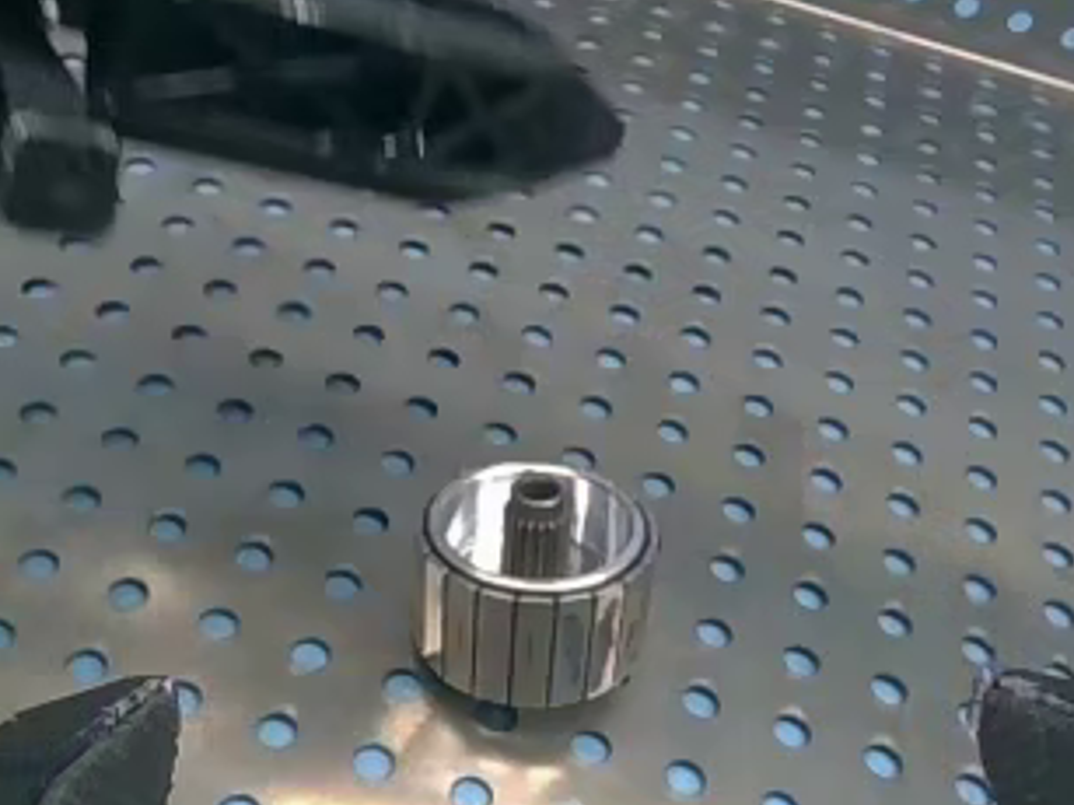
> Does a 20mm opening suffice to grasp the metal roller located at x=533, y=547 across its width? Return a boolean.
false
